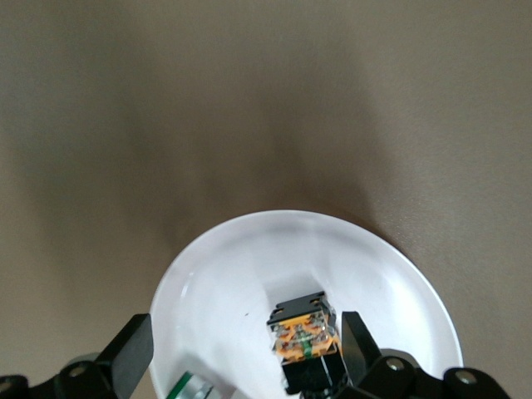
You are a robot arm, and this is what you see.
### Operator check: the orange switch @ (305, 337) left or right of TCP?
Right

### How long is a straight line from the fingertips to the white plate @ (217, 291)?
47 millimetres

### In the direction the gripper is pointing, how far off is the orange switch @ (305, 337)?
5 millimetres

